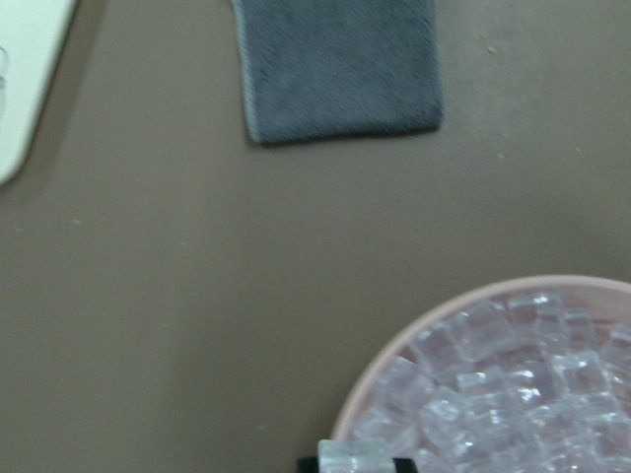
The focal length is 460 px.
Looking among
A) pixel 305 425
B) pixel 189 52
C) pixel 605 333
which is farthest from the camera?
pixel 189 52

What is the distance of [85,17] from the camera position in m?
0.32

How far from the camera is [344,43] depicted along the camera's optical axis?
289 millimetres

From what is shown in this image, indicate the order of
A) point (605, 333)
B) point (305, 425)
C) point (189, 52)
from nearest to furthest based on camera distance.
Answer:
1. point (605, 333)
2. point (305, 425)
3. point (189, 52)

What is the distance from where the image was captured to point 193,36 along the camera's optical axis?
30.8 cm

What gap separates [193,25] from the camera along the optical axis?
0.31 m

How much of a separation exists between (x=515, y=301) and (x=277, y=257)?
0.14 meters

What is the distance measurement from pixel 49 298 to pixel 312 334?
0.580ft

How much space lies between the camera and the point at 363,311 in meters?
0.29

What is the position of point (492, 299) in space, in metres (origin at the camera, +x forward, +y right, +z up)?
(0.211, 0.081, -0.030)

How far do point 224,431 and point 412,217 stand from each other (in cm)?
18.0

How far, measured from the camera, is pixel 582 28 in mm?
288

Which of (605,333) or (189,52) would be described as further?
(189,52)

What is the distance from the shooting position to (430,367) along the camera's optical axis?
0.22m

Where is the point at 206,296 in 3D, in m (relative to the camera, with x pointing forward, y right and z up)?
(0.296, -0.071, -0.040)

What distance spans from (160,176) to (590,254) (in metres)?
0.28

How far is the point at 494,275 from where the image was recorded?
11.11 inches

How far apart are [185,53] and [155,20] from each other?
0.108 ft

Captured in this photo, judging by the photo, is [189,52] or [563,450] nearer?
[563,450]

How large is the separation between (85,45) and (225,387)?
0.25m

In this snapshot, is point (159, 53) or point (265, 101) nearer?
point (265, 101)

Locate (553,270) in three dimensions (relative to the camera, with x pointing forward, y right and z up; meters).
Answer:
(0.279, 0.145, -0.022)

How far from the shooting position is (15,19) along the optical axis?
31.8cm
